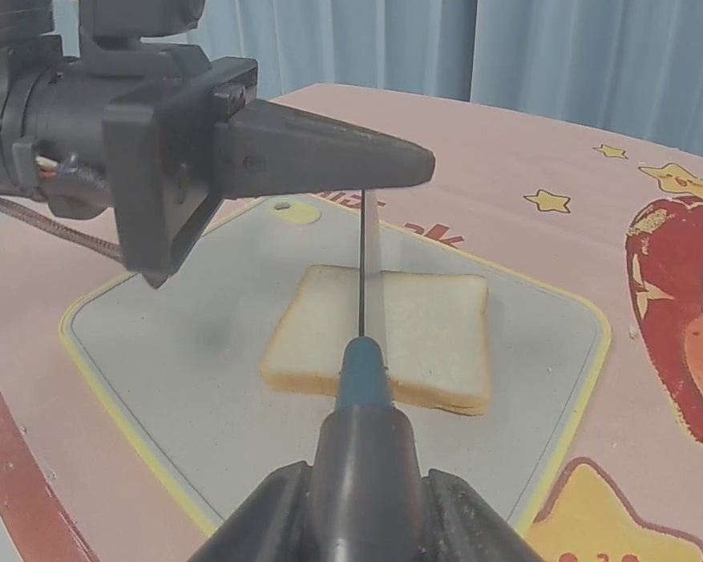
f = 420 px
1. the depth at the point at (99,189)?
about 0.123 m
2. As seen in the photo, which lies farther from the camera: the point at (416,513) or the point at (637,422)?
the point at (637,422)
3. The point at (10,86) — depth?
about 0.113 m
